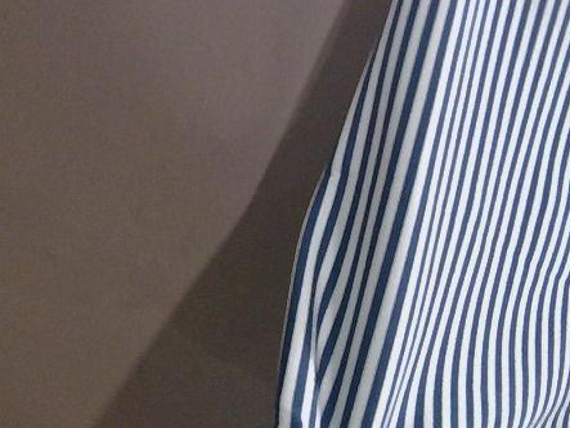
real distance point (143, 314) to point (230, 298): 1.3 in
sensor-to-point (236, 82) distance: 8.6 in
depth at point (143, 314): 8.6 in
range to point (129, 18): 8.3 in
